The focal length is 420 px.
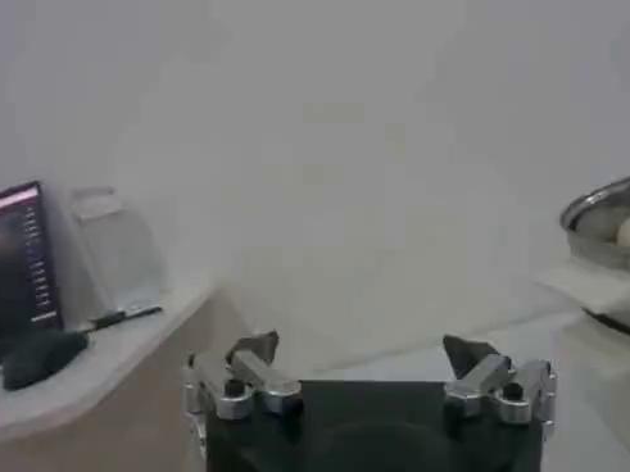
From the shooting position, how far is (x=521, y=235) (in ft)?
2.083

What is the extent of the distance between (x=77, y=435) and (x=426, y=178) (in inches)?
31.96

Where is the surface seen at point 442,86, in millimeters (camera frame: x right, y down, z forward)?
(186, -217, 604)

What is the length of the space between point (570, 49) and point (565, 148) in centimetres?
13.5

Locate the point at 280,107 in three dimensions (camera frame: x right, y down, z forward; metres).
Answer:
(-0.051, -0.196, 0.648)

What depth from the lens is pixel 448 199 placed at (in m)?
0.639

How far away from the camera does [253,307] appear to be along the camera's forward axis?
0.732 m

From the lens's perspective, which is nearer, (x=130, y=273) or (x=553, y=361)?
(x=553, y=361)

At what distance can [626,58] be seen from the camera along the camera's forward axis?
553 millimetres

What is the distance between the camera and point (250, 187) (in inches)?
26.93

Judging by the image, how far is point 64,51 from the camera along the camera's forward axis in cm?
68.5

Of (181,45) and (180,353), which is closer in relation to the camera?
(181,45)

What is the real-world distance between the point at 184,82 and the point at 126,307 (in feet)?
1.217

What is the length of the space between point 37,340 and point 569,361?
0.666 metres

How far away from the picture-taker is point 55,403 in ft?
1.354

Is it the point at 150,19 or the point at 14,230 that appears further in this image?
the point at 14,230

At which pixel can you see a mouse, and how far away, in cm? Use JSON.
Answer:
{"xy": [44, 359], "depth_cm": 49.4}

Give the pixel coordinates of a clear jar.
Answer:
[113,258]

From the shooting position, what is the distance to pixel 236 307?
0.736m
